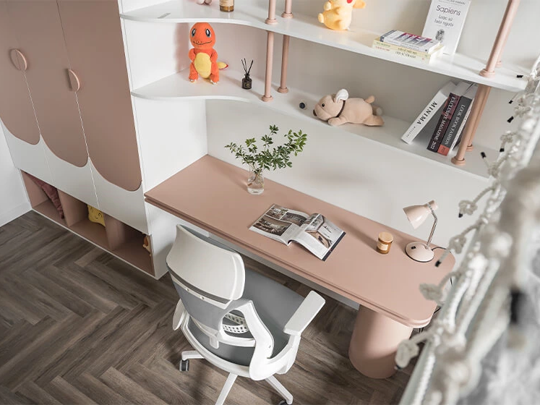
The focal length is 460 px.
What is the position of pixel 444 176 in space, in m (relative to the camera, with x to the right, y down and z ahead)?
(0.78, -0.12, 2.07)

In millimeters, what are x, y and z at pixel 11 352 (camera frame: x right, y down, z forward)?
(-1366, 792, 2430)

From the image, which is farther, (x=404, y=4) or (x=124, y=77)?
(x=124, y=77)

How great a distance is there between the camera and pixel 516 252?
0.34 metres

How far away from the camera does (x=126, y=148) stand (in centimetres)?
244

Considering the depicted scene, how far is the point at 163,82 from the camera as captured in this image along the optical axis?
2.35m

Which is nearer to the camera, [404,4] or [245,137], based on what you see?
[404,4]

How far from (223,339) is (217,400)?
51 centimetres

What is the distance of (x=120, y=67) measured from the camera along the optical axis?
2.18 meters

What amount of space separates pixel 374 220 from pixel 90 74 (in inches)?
63.7

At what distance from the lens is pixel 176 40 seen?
2.36 meters

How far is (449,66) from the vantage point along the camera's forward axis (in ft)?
5.47

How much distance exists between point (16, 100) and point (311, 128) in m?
1.79

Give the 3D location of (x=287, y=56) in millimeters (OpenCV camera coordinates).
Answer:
(81, -685, 2152)

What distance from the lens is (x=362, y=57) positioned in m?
2.02

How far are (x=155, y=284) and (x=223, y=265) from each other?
1374 millimetres

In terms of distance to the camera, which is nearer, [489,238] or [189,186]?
[489,238]

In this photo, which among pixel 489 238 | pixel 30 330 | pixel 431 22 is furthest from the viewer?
pixel 30 330

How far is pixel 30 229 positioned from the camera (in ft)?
10.6

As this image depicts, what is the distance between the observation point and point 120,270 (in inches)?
116

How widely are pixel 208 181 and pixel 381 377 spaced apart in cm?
140

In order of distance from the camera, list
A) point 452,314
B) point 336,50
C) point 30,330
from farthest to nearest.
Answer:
point 30,330
point 336,50
point 452,314

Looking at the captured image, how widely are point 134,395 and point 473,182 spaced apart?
1.88 meters
